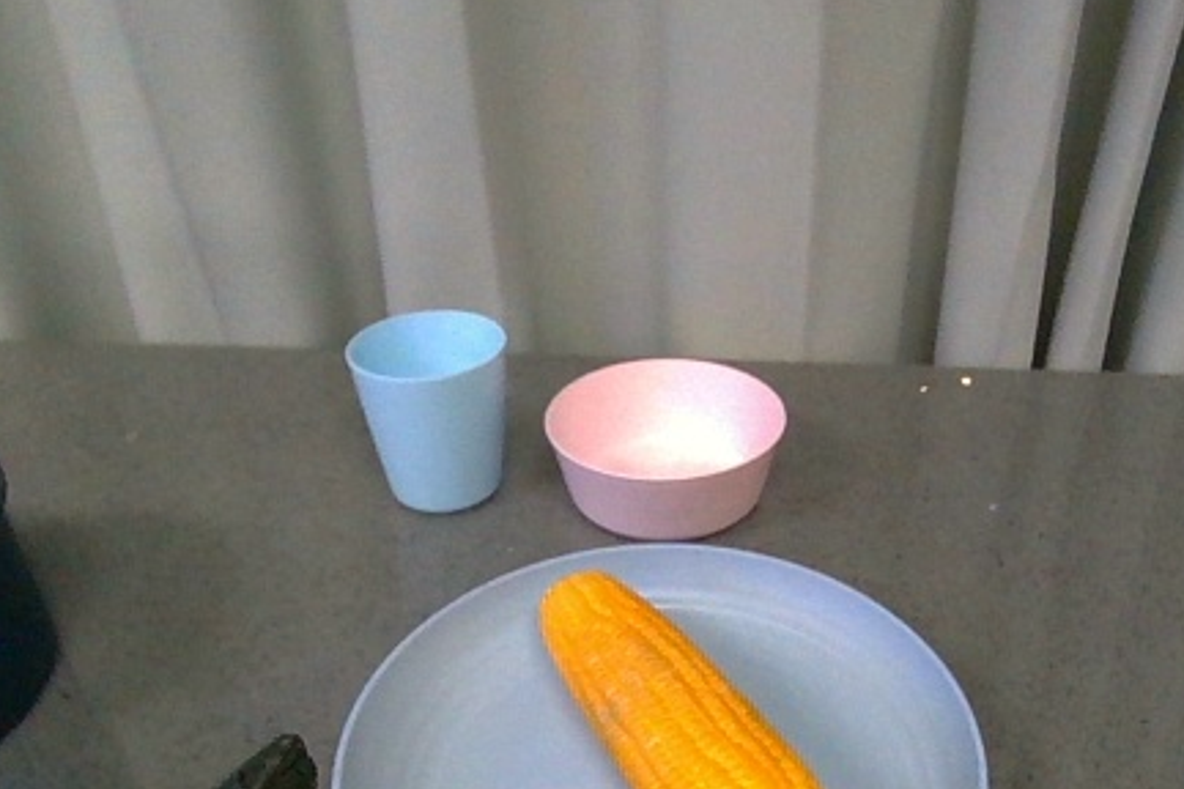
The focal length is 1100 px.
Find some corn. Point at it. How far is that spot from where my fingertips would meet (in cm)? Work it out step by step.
Where the fingertips would meet: at (757, 762), depth ≈ 10.0 cm
Corn: at (686, 732), depth ≈ 35.8 cm
Forward = object depth - fingertip depth = 35.8 - 10.0 = 25.8 cm
Right of the fingertips ≈ -0.3 cm
Down from the fingertips ≈ 4.8 cm
Straight-line distance = sqrt(forward^2 + right^2 + down^2) = sqrt(25.8^2 + (-0.3)^2 + 4.8^2) = 26.2 cm
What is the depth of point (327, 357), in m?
0.72
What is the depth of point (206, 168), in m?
0.66
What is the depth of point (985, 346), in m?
0.69
